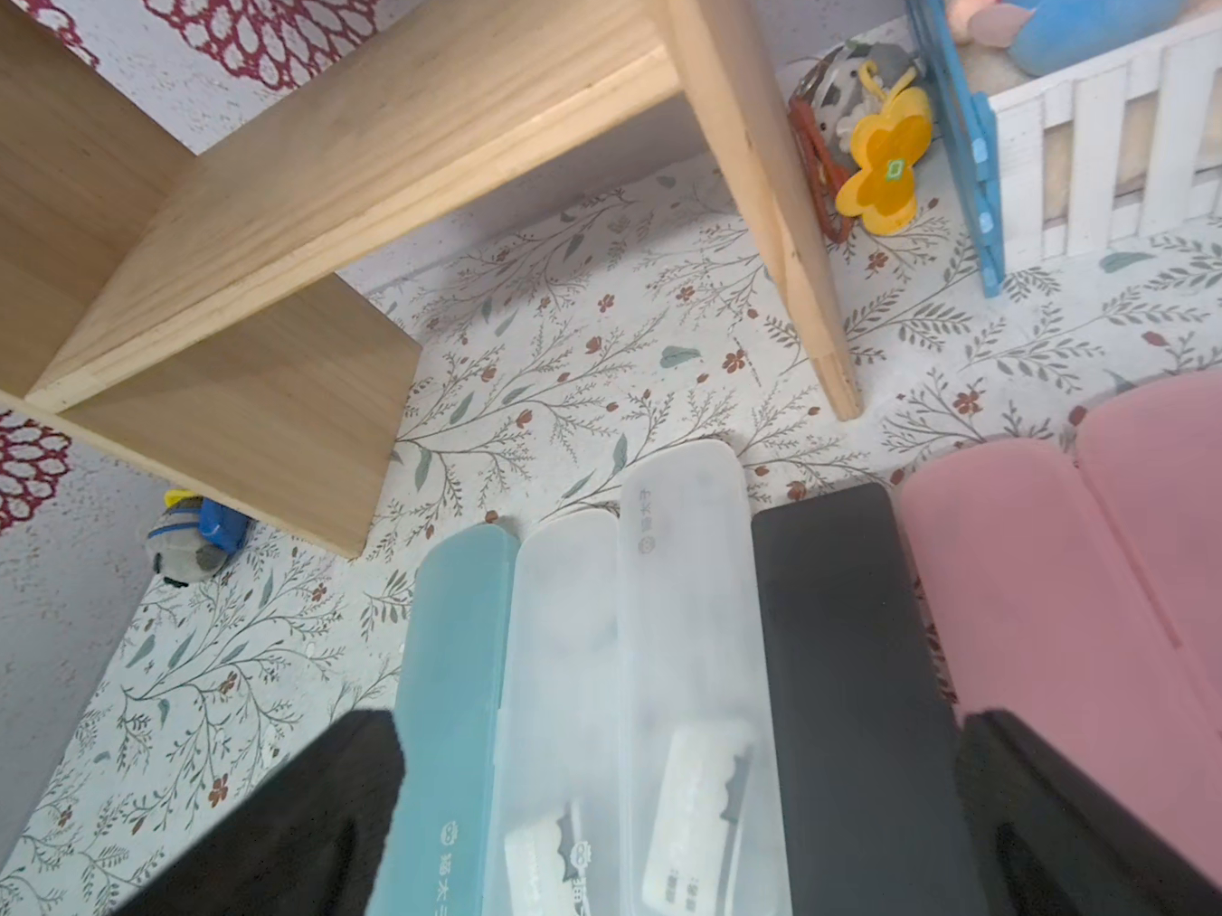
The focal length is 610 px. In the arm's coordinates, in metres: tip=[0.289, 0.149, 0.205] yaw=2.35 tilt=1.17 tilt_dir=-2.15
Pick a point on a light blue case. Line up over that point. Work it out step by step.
Light blue case: pixel (422, 912)
Where the gripper would land: (896, 837)
Gap right in the picture ≈ -0.236 m
Gap up in the picture ≈ -0.023 m
Picture right, in the arm's axes = (cos(yaw), sin(yaw)) = (cos(2.35), sin(2.35)) = (-0.703, 0.711)
Picture up, in the arm's axes = (-sin(yaw), cos(yaw)) = (-0.711, -0.703)
Move = gap right × picture right + gap up × picture up = -0.236 × (-0.703, 0.711) + (-0.023) × (-0.711, -0.703) = (0.182, -0.152) m
Target = tip + move = (0.289, 0.149) + (0.182, -0.152) = (0.471, -0.003) m
Length of the move = √(0.182² + (-0.152)²) = 0.237 m
Lined up to begin with (within 0.02 m)? 0.237 ≥ 0.02, so no
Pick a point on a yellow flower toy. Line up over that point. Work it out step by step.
Yellow flower toy: pixel (893, 136)
Where the gripper would land: (896, 837)
Gap right in the picture ≈ 0.072 m
Gap up in the picture ≈ 0.319 m
Picture right, in the arm's axes = (cos(yaw), sin(yaw)) = (cos(2.35), sin(2.35)) = (-0.703, 0.711)
Picture up, in the arm's axes = (-sin(yaw), cos(yaw)) = (-0.711, -0.703)
Move = gap right × picture right + gap up × picture up = 0.072 × (-0.703, 0.711) + 0.319 × (-0.711, -0.703) = (-0.277, -0.173) m
Target = tip + move = (0.289, 0.149) + (-0.277, -0.173) = (0.012, -0.024) m
Length of the move = √((-0.277)² + (-0.173)²) = 0.327 m
Lined up to begin with (within 0.02 m)? 0.327 ≥ 0.02, so no
